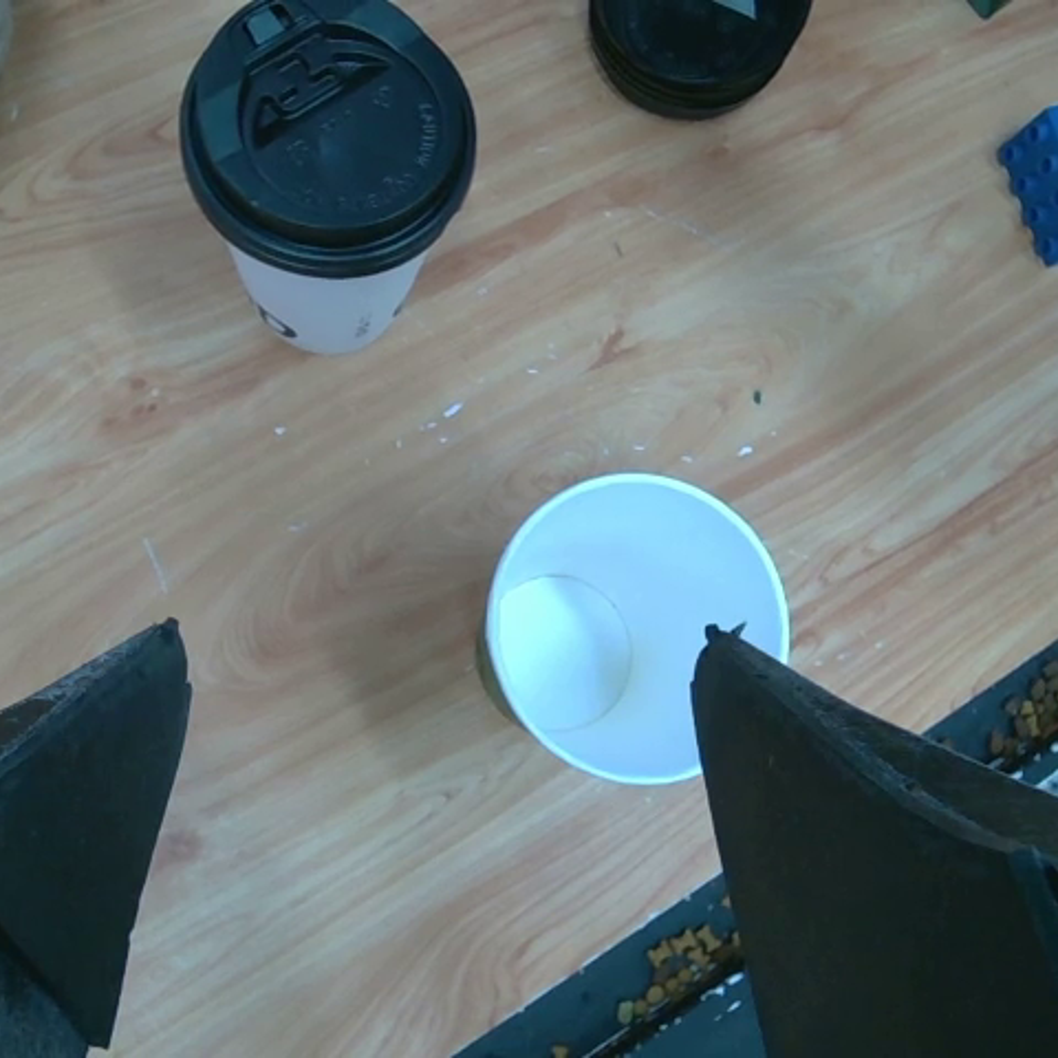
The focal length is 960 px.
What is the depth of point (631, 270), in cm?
41.4
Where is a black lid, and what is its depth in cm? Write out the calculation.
Pixel: (688, 54)
Endpoints: (598, 59), (783, 59)
Span in pixels = 783 − 598 = 185 px
Physical span ≈ 7.9 cm
Distance from the camera = focal length × physical span ÷ span in pixels = 960 × 7.9 ÷ 185 = 41.0 cm
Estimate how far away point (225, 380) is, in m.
0.38
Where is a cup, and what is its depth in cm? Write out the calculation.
Pixel: (325, 111)
Endpoints: (188, 86), (442, 232)
Span in pixels = √((442 − 188)² + (232 − 86)²) = 293 px
Physical span ≈ 8.4 cm
Distance from the camera = focal length × physical span ÷ span in pixels = 960 × 8.4 ÷ 293 = 27.5 cm
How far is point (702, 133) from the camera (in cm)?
43.2
